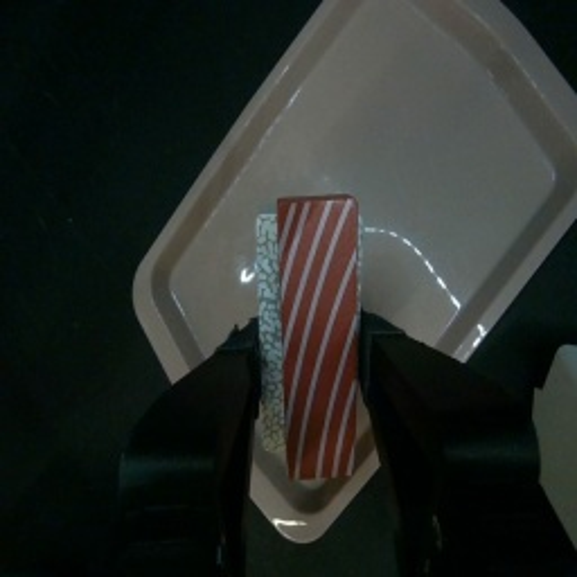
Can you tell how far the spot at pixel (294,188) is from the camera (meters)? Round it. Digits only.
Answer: 0.18
